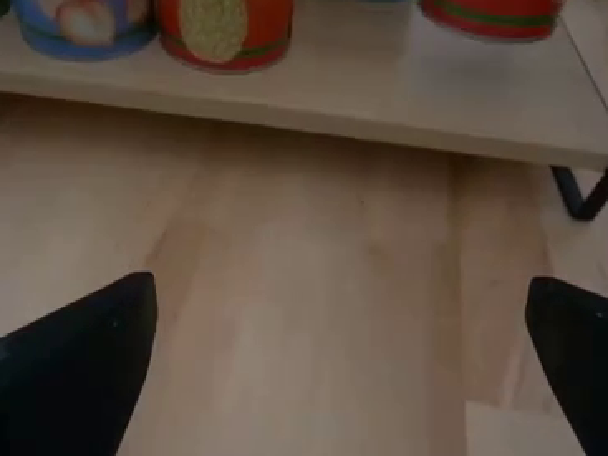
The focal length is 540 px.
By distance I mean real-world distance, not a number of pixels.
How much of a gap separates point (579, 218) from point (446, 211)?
74 millimetres

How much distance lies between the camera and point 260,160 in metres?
0.29

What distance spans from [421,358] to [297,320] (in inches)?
2.09

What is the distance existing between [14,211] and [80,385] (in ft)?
0.64

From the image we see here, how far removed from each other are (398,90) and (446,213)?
0.222 ft

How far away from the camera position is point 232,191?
267mm

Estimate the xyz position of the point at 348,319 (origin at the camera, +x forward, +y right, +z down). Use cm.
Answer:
(22.8, 1.9, 3.8)

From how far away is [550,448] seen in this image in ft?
0.67

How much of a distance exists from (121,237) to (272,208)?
0.235 feet

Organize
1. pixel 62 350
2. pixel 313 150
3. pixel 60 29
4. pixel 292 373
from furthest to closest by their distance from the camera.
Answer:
pixel 313 150, pixel 60 29, pixel 292 373, pixel 62 350

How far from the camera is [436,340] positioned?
0.746 ft

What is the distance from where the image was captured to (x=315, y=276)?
0.24 meters

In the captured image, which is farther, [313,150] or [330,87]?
[313,150]

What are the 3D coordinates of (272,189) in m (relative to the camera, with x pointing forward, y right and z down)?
(0.272, -0.016, -0.020)

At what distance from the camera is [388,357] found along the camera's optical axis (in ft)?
0.72

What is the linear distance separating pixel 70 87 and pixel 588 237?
26.9 centimetres

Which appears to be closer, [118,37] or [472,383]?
[472,383]

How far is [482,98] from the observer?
0.28 m

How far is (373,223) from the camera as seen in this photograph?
266 mm

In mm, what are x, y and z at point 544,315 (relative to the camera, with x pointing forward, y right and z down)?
(103, 46, 17)

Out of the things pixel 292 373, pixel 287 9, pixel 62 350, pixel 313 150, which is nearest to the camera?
pixel 62 350

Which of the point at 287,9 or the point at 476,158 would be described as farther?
the point at 476,158

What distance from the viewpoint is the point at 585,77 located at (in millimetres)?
301
